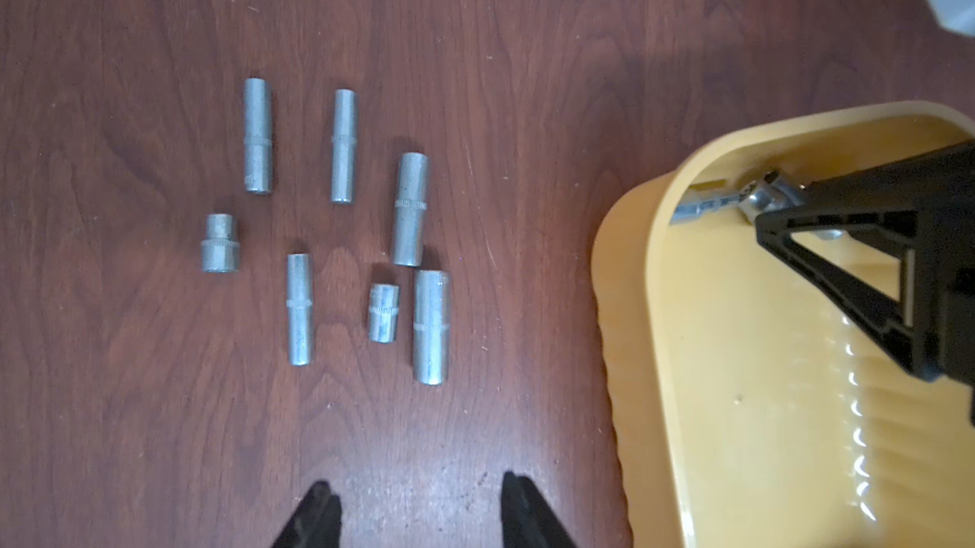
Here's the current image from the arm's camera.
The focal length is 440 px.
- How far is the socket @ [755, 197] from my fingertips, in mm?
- around 211 mm
